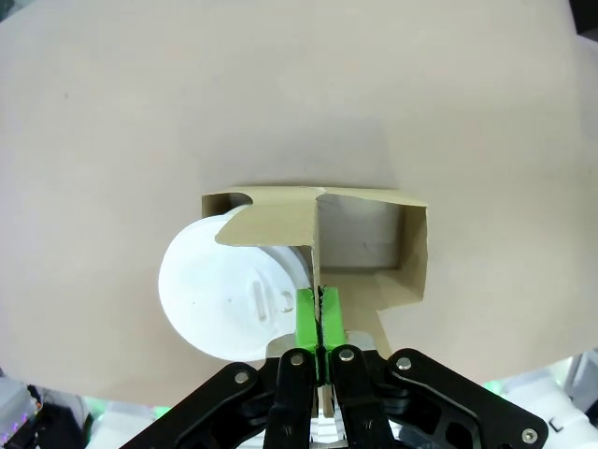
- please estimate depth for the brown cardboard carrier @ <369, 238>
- ~351 millimeters.
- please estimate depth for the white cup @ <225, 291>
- ~179 millimeters.
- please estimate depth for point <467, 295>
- ~360 millimeters.
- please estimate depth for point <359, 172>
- ~339 millimeters.
